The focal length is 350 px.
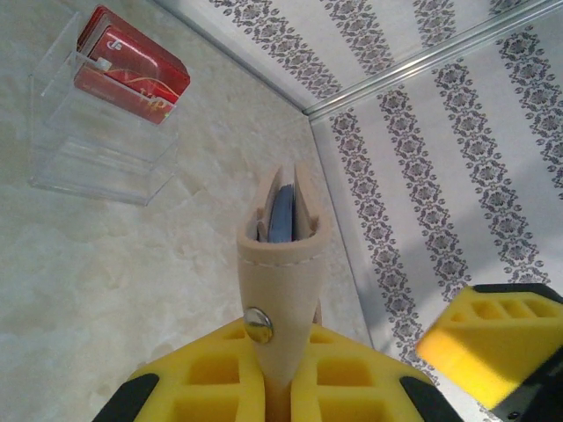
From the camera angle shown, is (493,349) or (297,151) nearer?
(493,349)

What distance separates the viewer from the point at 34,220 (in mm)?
243

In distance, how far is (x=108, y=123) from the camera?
326 millimetres

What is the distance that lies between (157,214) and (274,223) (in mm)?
292

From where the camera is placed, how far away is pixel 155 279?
31.9cm

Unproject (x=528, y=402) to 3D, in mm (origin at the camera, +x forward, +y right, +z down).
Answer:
(156, 115, 86)

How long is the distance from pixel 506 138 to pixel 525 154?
0.165 ft

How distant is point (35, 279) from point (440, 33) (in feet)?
2.81

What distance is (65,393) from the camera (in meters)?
0.23

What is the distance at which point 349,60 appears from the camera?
0.77m

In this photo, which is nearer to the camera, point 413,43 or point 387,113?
point 413,43

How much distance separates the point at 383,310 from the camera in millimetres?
840

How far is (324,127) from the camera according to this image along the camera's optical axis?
94.4 centimetres

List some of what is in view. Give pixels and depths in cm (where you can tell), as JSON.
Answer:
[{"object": "red credit cards", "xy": [132, 75], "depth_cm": 28.5}, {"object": "clear plastic case", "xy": [97, 141]}, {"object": "holder", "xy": [281, 255], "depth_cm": 5.8}]

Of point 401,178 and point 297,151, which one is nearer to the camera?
point 297,151

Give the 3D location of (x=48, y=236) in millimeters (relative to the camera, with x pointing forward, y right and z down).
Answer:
(248, -165, 16)

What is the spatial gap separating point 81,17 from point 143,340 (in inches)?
12.33

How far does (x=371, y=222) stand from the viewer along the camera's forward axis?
2.844 ft
